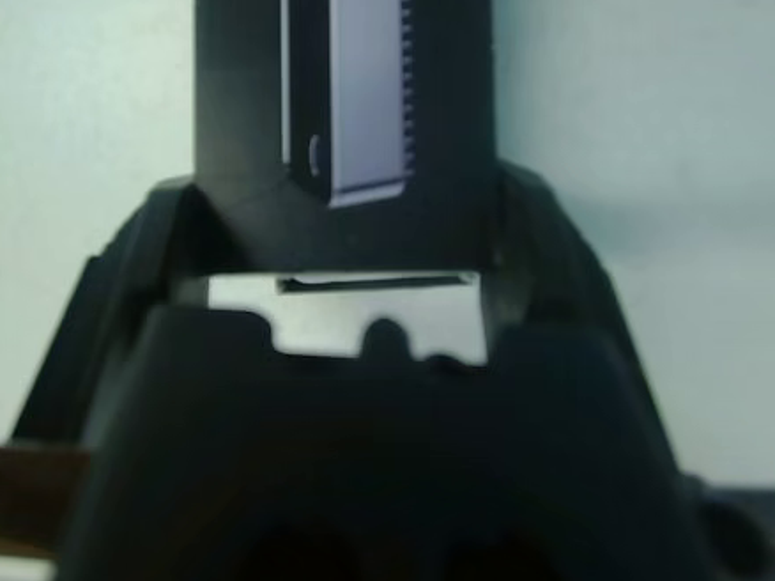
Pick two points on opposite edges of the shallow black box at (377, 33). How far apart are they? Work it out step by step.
True size ≈ 5.8 cm
Edges: (197, 33), (491, 33)
Size in the image = 491 - 197 = 294 px
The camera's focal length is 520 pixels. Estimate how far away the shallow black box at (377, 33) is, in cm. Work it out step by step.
Distance = focal length × true size / size in the image = 520 × 5.8 / 294 = 10.3 cm
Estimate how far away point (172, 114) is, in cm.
15.5
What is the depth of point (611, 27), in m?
0.133
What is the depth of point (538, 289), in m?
0.077
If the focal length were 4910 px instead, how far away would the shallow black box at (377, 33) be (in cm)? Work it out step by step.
Distance = focal length × true size / size in the image = 4910 × 5.8 / 294 = 96.9 cm
